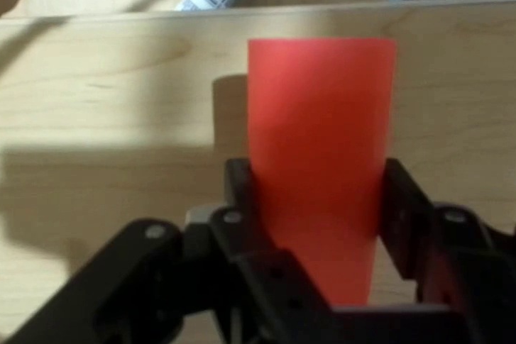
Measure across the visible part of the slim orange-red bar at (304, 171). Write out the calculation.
Real size ≈ 3.9 cm
Edges: (253, 171), (382, 172)
Size in the image = √((382 − 253)² + (172 − 171)²) = 129 px
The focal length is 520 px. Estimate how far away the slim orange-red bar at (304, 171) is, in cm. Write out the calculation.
Distance = focal length × real size / size in the image = 520 × 3.9 / 129 = 15.7 cm
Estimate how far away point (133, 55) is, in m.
0.213
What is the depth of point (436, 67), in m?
0.214
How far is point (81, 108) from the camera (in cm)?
21.8
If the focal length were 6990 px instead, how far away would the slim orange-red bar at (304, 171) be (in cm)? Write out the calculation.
Distance = focal length × real size / size in the image = 6990 × 3.9 / 129 = 211.3 cm
